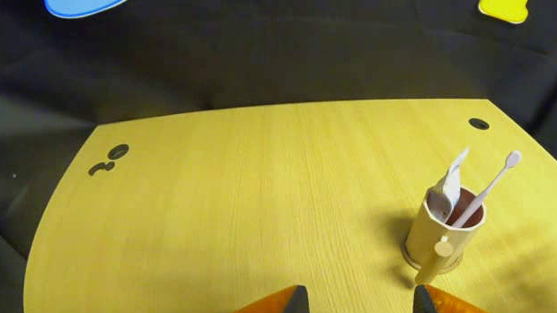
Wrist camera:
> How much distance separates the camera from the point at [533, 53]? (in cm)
47.3 cm.
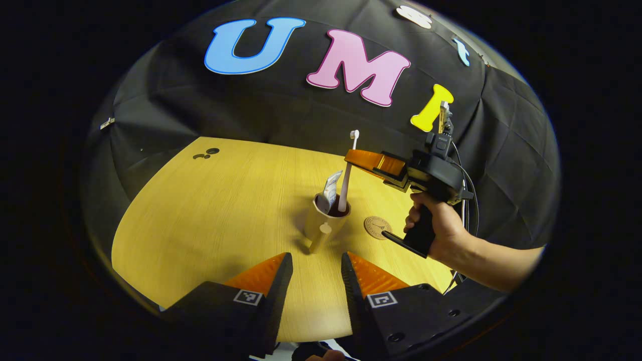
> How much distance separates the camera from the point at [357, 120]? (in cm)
57.9 cm.
